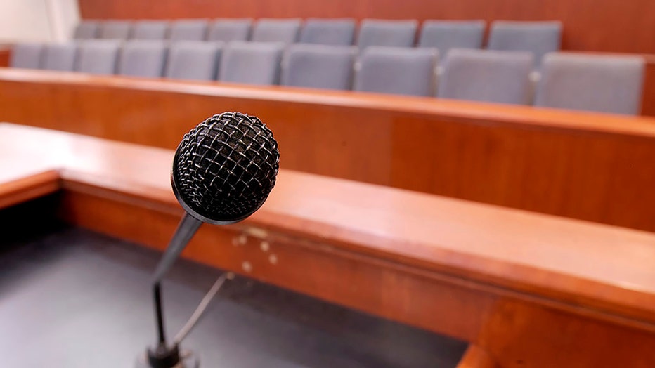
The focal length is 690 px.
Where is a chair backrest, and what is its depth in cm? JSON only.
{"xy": [591, 82], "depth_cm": 325.2}
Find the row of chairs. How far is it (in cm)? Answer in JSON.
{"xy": [365, 69], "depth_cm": 375.2}
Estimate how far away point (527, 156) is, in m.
2.535
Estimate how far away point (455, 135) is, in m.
2.643
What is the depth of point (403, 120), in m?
2.727
